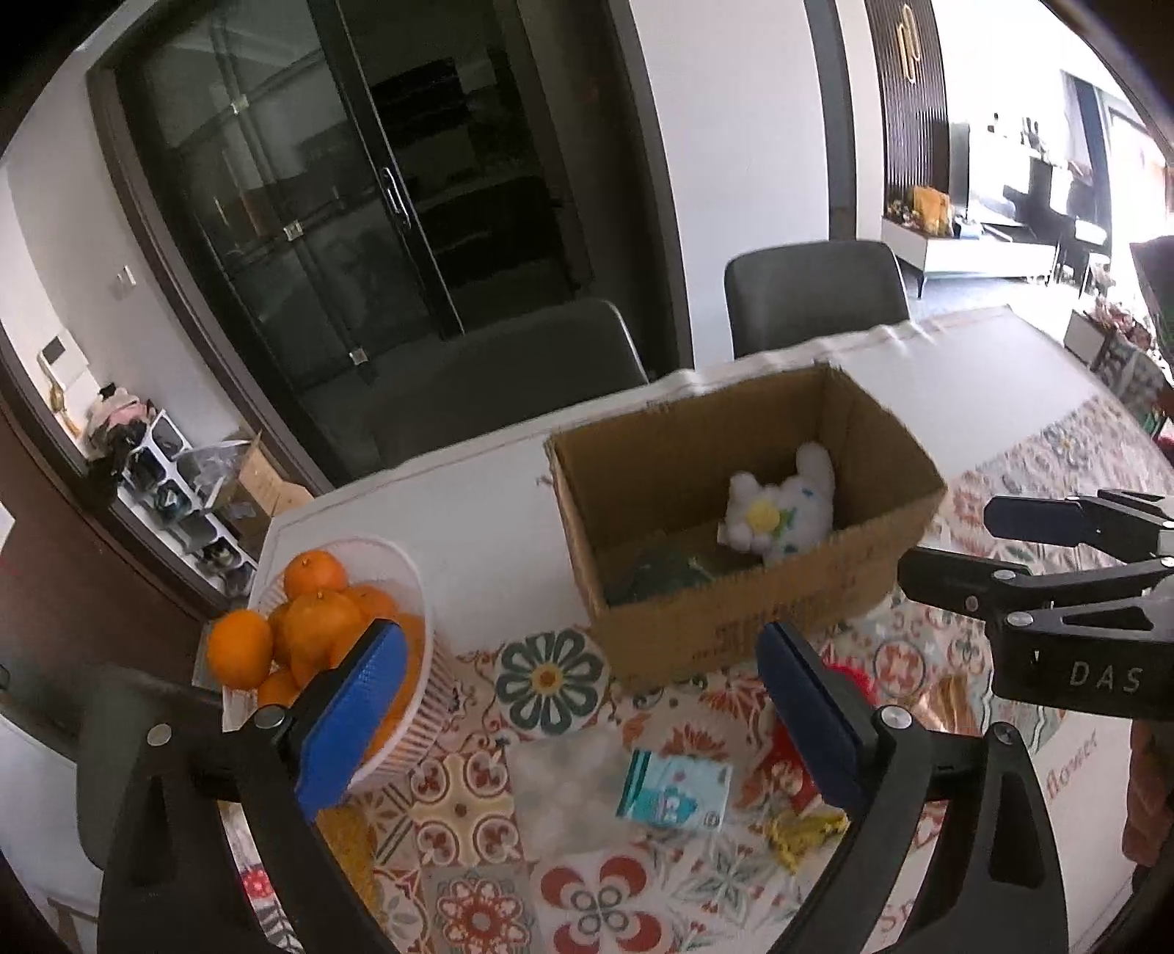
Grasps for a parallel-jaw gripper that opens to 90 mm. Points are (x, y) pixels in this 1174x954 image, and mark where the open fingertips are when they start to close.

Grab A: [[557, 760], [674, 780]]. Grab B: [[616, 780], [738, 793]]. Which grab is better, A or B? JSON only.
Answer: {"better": "B", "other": "finger_hits_object"}

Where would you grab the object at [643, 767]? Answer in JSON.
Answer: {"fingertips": [[664, 840], [687, 747]]}

